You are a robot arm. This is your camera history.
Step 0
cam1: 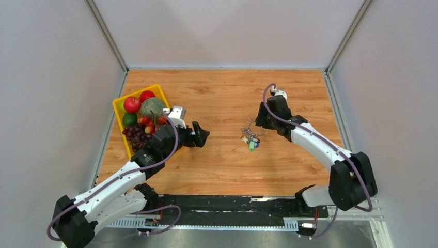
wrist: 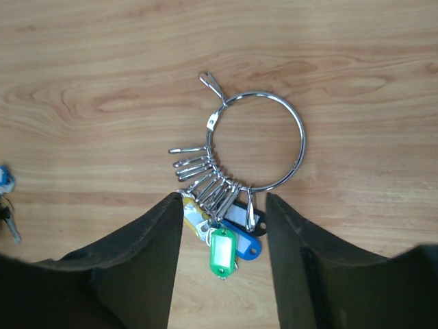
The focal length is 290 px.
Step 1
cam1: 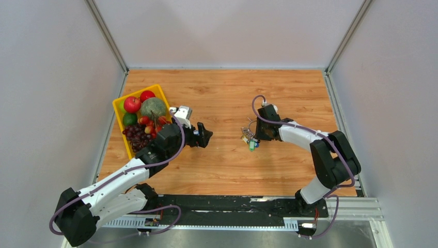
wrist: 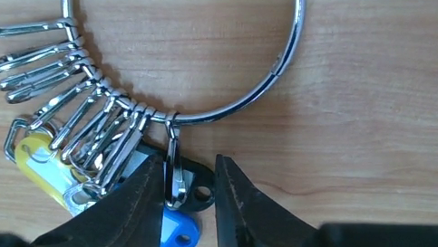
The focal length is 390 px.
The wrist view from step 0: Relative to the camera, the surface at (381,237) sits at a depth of 226 mm.
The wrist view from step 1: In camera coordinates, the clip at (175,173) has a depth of 153 mm.
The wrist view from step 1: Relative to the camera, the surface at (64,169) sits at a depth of 156 mm.
